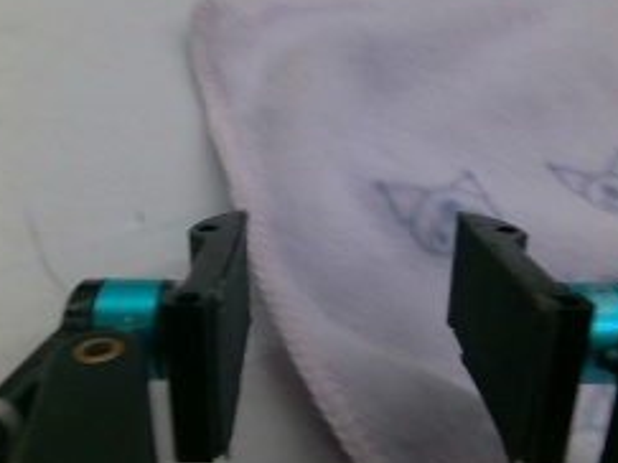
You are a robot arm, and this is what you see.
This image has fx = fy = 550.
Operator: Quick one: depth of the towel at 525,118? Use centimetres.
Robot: ~16.6 centimetres.
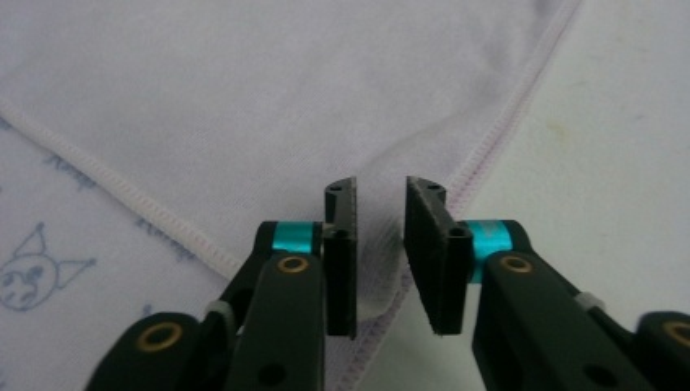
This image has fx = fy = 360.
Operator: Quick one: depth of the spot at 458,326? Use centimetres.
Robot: ~7.5 centimetres.
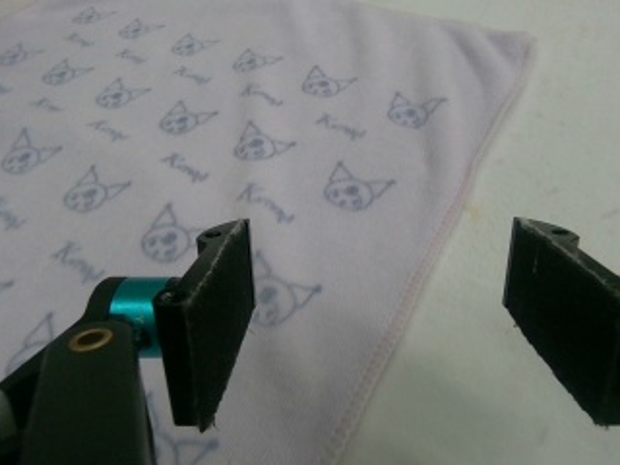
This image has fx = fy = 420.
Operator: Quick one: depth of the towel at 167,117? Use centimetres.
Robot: ~23.3 centimetres.
